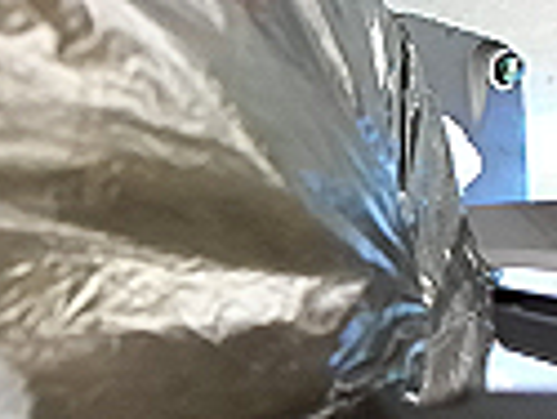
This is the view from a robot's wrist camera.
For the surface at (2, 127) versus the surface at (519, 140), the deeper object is the surface at (519, 140).
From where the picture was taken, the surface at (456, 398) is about 7.2 cm away.
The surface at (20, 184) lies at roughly 8.1 cm from the camera.
